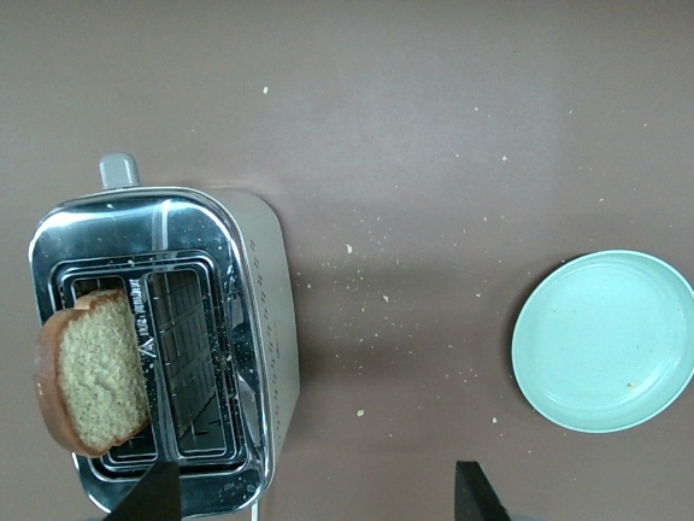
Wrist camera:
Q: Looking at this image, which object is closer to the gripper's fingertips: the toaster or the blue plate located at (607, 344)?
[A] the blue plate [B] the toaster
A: [B] the toaster
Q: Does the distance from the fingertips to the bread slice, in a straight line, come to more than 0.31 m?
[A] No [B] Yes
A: [A] No
